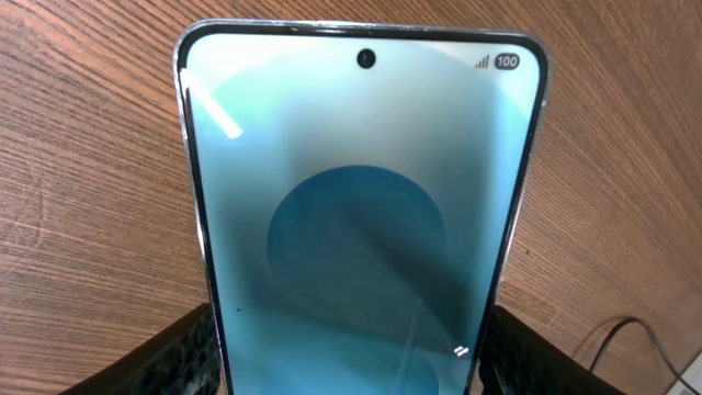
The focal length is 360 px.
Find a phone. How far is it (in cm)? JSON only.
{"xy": [359, 124], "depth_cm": 7.1}
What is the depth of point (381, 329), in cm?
8.7
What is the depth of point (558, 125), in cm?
21.1
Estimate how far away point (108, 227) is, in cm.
13.7
